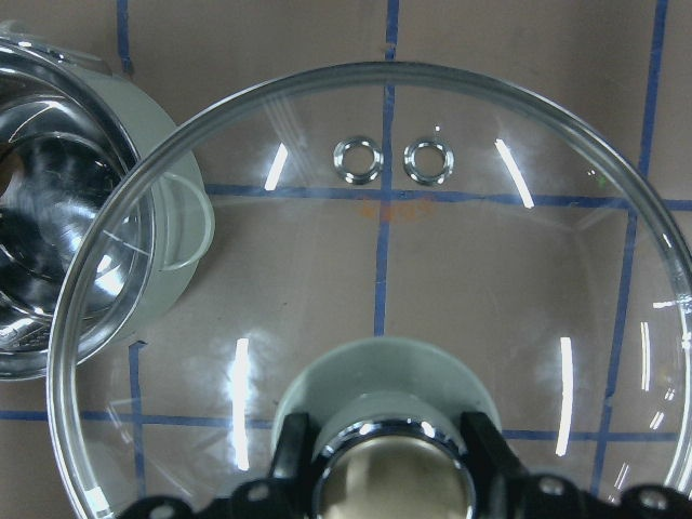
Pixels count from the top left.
Query: Please tell me the depth of the point at (531, 223) as seen from the camera. Use cm. Roughly is fine.
Result: approximately 47 cm
Query: Which is nearer to us in this shot, the point at (554, 491) or the point at (603, 336)?
Result: the point at (554, 491)
Query: Which lies at the greater depth: the point at (356, 67) or the point at (42, 374)?
Result: the point at (42, 374)
Query: Give the depth of the point at (67, 167) relative to the camera. Use cm. Roughly is fine.
Result: approximately 43 cm
Query: Give the 3D distance separating the point at (531, 223) and the point at (356, 67). Use cm. Roughly is fine.
Result: approximately 34 cm
